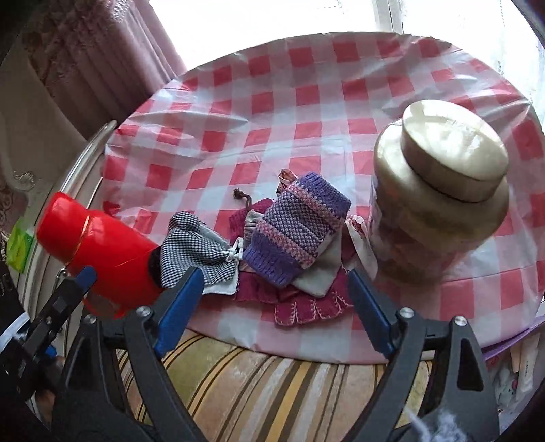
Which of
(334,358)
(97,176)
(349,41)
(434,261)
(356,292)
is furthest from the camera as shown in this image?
(97,176)

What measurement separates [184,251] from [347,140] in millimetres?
330

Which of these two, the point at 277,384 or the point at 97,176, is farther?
the point at 97,176

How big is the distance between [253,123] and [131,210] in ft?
1.147

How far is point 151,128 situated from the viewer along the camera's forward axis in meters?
0.412

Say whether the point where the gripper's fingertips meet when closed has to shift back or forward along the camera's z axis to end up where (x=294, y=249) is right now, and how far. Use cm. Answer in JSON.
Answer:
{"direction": "forward", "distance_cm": 9.0}

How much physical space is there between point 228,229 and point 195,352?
0.195 m

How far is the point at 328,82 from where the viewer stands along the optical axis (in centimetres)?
41.1

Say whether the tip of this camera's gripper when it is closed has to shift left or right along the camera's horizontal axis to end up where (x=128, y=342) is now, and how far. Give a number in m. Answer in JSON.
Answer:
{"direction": "left", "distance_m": 0.052}

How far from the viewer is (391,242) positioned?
18.2 cm

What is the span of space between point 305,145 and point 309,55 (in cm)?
25.6

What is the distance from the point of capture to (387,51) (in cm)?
33.0

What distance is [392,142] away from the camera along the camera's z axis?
145 mm

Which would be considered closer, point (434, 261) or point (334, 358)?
point (434, 261)

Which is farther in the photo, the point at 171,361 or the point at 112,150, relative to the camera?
the point at 112,150

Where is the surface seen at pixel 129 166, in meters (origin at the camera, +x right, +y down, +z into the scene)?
(-0.333, -0.104, 0.386)

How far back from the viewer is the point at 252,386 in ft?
0.518

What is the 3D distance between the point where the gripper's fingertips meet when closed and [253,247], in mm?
107

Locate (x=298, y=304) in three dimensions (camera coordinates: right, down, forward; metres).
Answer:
(0.026, 0.106, 0.225)

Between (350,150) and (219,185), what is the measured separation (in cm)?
25.1

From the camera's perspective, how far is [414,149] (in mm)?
112

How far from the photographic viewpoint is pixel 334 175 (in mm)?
319

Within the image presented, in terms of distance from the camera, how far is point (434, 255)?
15.1 cm

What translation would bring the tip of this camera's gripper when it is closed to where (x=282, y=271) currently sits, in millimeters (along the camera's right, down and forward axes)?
(7, 28, 93)

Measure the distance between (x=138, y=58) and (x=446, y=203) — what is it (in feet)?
2.266

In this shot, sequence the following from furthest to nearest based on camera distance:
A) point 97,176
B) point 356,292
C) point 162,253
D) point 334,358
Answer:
point 97,176 > point 162,253 > point 334,358 > point 356,292

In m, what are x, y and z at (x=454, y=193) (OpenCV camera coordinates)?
(0.115, -0.012, 0.098)
